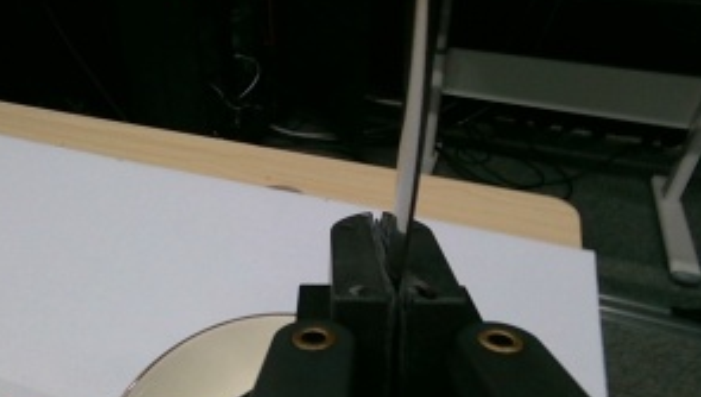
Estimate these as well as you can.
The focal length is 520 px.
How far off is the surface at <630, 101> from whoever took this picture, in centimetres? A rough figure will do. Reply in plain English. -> The z-distance from the camera to the surface at <630, 101> is 157 cm.
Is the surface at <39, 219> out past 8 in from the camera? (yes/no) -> Yes.
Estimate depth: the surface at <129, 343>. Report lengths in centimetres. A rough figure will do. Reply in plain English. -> In this image, the depth of the surface at <129, 343> is roughly 29 cm.
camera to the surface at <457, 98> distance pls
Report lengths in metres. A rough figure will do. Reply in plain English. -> Relative to the camera, the surface at <457, 98> sits at a depth of 1.97 m.
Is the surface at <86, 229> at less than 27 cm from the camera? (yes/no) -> No.
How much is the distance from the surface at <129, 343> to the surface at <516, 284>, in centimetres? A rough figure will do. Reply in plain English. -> The segment joining the surface at <129, 343> and the surface at <516, 284> has a length of 25 cm.
